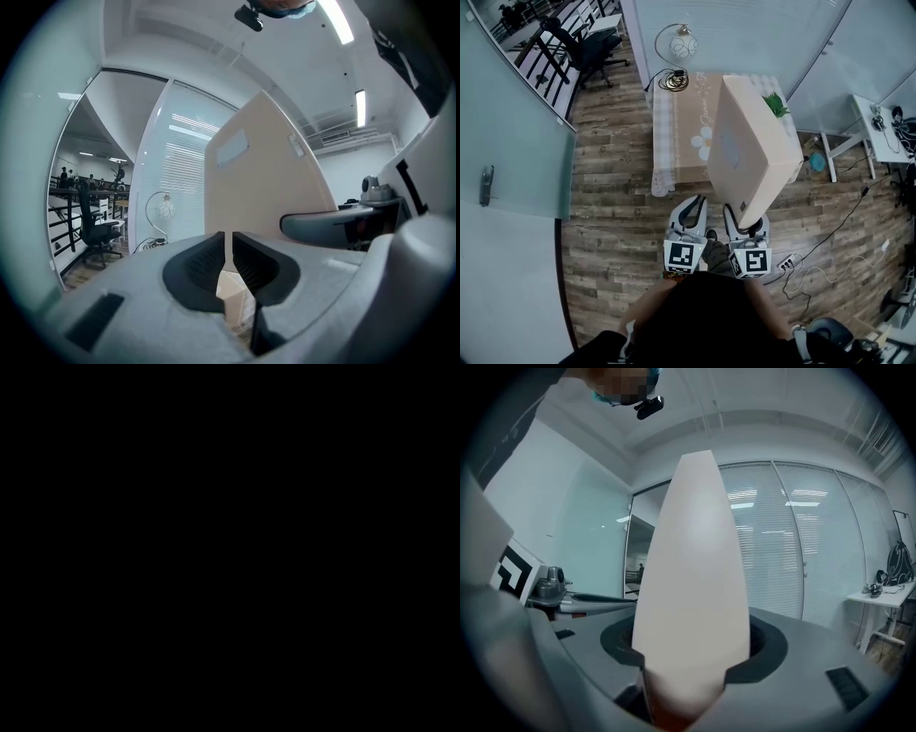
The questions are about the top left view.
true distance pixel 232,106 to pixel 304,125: 113.8 in
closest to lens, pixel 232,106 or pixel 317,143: Pixel 232,106
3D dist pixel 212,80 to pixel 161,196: 62.8 in
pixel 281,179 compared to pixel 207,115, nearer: Pixel 281,179
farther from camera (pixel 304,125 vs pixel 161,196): Pixel 304,125
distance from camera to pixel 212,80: 46.0 in
